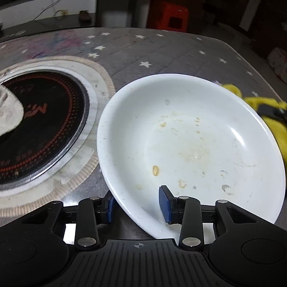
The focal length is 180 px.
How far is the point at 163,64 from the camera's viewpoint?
12.97 inches

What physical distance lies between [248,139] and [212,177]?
0.262 ft

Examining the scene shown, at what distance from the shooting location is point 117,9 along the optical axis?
1601 millimetres

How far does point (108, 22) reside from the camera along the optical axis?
5.636 ft

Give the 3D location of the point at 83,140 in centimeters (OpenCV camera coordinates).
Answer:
(-7.1, -0.4, 20.5)

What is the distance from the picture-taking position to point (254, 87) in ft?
1.178

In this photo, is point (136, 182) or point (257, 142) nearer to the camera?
point (136, 182)

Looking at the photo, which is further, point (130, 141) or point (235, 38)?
point (235, 38)

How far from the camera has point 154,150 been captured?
19.3cm

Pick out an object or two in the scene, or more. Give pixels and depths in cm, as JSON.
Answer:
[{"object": "wide white bowl", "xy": [190, 143], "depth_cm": 20.9}, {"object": "red stool", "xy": [172, 15], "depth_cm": 161.3}, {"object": "round black induction hob", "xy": [28, 127], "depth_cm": 20.3}]

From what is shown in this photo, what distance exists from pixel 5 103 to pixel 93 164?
19.1 centimetres

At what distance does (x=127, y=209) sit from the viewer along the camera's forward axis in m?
0.122

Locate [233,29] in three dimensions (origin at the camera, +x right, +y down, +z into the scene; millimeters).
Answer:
(2315, -2922, 3446)

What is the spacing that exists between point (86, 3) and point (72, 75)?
6.699 feet

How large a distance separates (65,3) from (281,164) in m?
2.359

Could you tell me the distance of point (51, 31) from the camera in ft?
4.115

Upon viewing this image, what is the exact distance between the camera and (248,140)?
208mm

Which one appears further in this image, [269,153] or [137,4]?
[137,4]
